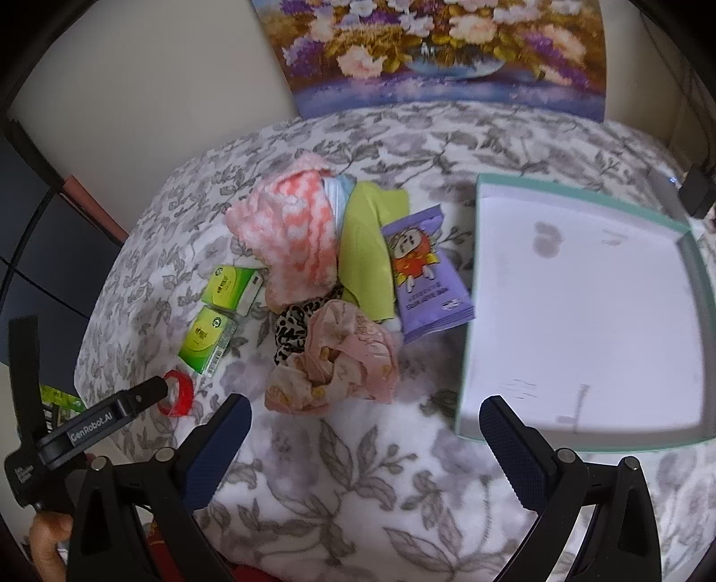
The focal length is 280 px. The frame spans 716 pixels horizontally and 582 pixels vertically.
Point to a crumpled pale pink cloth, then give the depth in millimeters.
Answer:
[340,362], 166 millimeters

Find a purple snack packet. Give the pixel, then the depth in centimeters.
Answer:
[425,273], 19.3 centimeters

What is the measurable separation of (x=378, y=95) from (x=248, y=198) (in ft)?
1.045

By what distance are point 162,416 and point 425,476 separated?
0.298 meters

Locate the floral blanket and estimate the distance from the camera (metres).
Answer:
(358, 470), 0.179 metres

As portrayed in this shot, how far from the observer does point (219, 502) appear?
0.190 m

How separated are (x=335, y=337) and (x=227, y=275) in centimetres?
17.4

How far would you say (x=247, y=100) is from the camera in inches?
17.76

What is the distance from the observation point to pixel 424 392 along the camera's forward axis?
191mm

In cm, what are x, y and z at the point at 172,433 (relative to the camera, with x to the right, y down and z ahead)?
(-21.6, 13.4, 23.8)

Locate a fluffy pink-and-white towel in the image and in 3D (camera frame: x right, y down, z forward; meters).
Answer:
(290,241), at (-0.052, -0.054, 0.191)

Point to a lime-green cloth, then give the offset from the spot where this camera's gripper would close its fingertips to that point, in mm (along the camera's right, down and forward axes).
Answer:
(360, 255), offset (-3, -81, 70)

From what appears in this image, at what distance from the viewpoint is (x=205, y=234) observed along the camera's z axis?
35.8 cm

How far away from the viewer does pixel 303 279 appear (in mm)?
213

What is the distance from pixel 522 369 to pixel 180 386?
322mm

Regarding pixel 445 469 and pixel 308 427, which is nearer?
pixel 445 469

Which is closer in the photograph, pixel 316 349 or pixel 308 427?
pixel 316 349

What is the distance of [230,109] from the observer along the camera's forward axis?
47.3cm

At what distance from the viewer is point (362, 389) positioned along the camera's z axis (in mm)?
166

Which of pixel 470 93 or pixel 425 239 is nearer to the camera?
pixel 425 239

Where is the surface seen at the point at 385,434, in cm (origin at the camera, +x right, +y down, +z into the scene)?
(1.6, 8.6, 18.6)

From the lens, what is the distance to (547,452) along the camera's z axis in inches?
2.48

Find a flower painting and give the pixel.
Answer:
(447,49)
